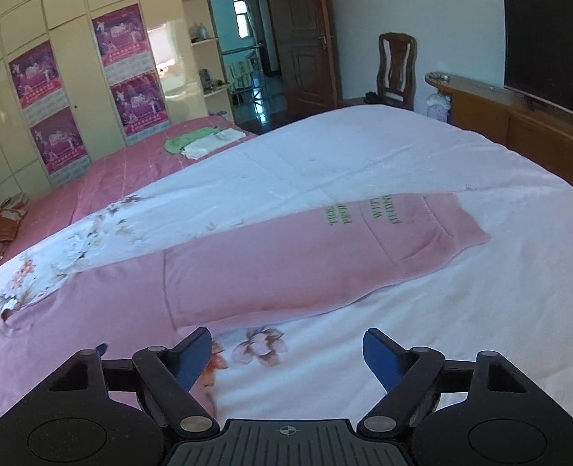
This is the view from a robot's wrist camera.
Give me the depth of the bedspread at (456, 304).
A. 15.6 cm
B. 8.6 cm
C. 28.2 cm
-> C.
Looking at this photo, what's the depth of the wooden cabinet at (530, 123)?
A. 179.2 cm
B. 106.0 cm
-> B.
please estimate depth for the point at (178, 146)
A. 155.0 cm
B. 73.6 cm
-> A.
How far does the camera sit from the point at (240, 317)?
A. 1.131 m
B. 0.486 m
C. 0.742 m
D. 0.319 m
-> D.
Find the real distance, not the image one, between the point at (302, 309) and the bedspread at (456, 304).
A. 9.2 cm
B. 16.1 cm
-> B.
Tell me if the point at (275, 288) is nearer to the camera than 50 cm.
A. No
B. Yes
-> B.
